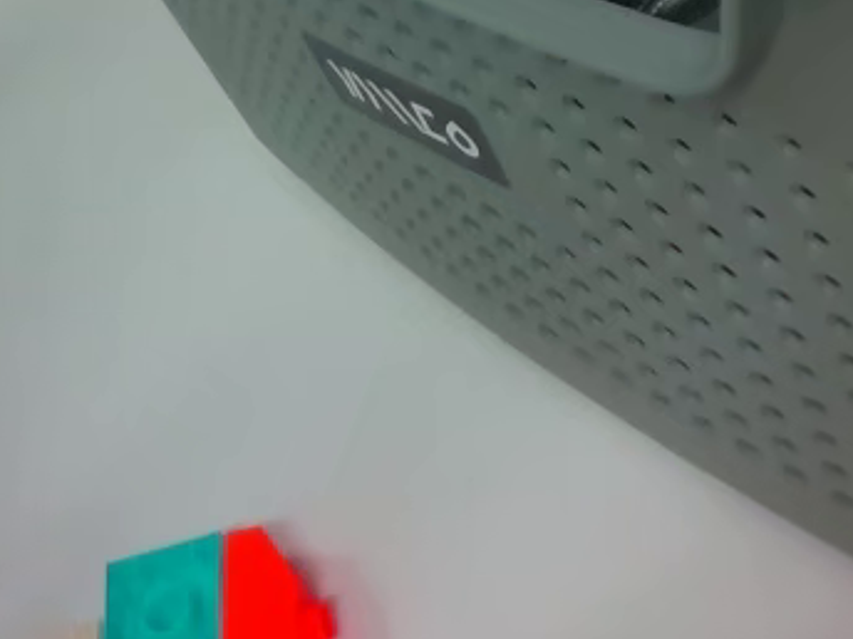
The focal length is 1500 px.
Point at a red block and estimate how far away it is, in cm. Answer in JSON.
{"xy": [281, 632], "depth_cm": 32.8}
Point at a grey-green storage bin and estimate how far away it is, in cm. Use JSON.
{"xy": [750, 231], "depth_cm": 22.1}
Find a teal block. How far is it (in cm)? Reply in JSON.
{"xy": [164, 595], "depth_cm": 35.2}
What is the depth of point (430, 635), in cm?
32.7
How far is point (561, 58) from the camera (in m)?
0.205
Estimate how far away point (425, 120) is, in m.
0.285
